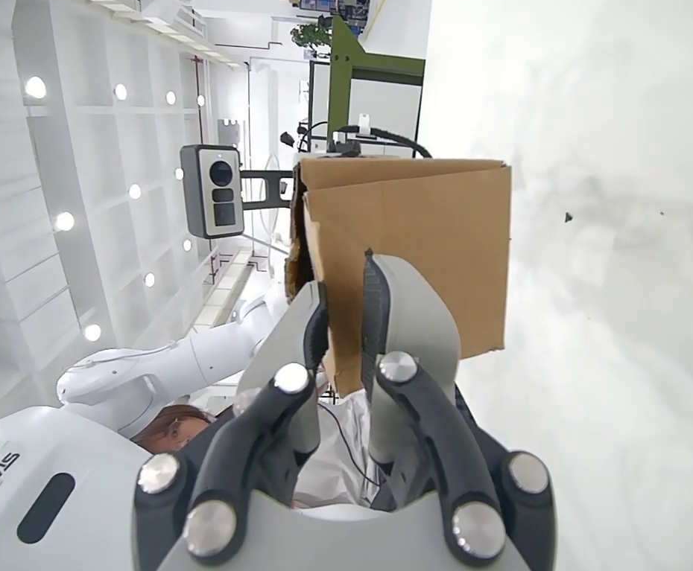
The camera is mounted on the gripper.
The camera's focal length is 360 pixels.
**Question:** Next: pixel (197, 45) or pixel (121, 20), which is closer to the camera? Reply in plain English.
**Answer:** Checking pixel (197, 45) against pixel (121, 20), the one with less depth is pixel (121, 20).

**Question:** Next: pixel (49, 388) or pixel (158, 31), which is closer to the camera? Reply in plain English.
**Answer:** Checking pixel (49, 388) against pixel (158, 31), the one with less depth is pixel (49, 388).

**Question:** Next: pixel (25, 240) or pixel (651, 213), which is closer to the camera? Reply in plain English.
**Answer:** Checking pixel (25, 240) against pixel (651, 213), the one with less depth is pixel (651, 213).

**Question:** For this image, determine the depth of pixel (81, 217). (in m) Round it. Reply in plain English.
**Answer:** Pixel (81, 217) lies at roughly 4.5 metres from the camera.

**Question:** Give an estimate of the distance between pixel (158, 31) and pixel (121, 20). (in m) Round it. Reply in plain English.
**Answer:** The 3D distance between pixel (158, 31) and pixel (121, 20) comes to 0.8 metres.

